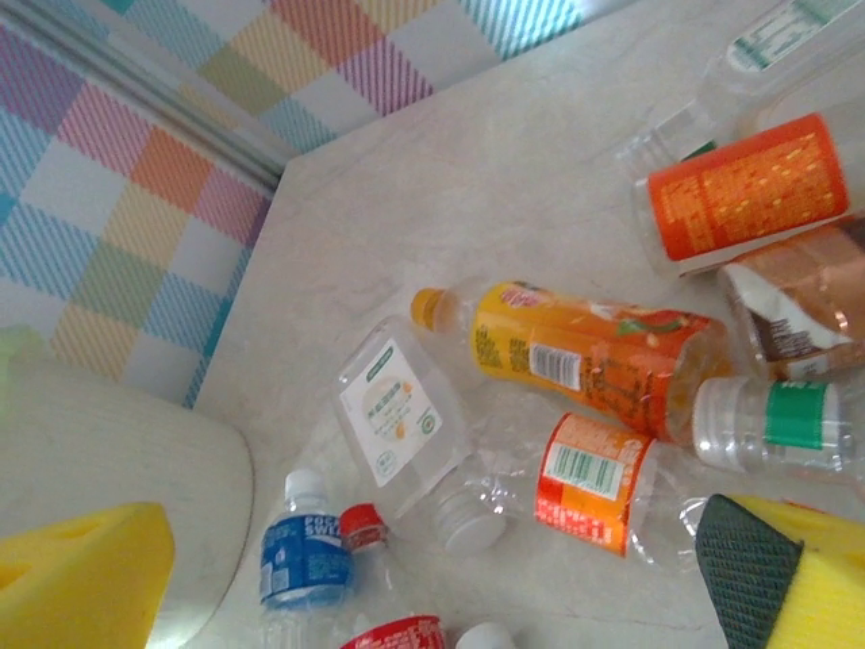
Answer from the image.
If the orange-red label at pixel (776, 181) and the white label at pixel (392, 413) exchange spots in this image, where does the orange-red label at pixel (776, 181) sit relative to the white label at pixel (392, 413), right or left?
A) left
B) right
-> A
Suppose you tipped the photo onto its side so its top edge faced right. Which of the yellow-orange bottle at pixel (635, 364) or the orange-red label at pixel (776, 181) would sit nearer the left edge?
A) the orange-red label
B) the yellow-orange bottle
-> B
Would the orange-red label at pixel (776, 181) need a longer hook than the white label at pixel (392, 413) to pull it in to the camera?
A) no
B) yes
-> A
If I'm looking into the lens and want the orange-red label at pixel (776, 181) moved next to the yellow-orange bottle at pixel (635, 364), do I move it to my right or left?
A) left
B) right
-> B
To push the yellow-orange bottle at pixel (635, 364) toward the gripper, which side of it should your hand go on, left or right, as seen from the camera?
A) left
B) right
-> B
